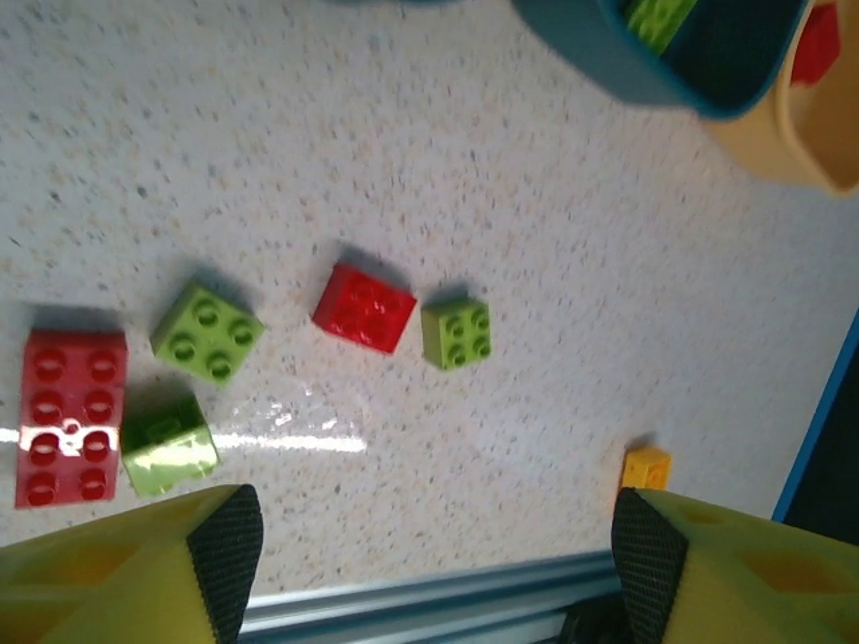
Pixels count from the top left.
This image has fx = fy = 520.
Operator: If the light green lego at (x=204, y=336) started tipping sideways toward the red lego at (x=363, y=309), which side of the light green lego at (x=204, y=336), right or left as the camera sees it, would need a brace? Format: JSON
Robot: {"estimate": "right"}
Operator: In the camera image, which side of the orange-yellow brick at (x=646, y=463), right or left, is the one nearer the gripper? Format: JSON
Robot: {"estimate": "left"}
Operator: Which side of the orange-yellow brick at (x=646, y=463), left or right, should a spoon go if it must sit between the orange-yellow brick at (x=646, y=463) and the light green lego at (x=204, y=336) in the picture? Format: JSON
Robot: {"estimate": "left"}
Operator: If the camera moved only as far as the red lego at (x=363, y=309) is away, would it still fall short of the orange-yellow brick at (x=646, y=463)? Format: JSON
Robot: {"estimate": "yes"}
